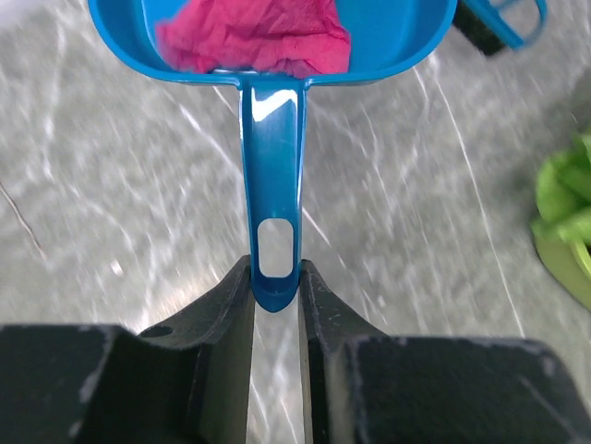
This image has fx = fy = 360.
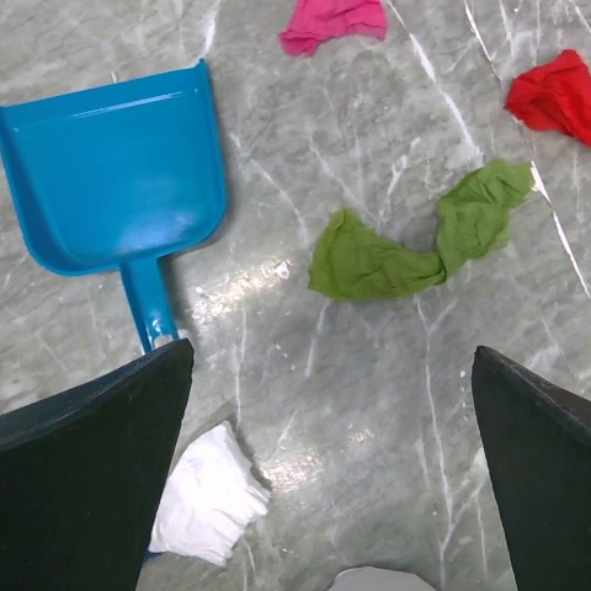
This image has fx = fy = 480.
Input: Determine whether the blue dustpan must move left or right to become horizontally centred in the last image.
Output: right
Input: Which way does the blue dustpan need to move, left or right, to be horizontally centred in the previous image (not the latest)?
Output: left
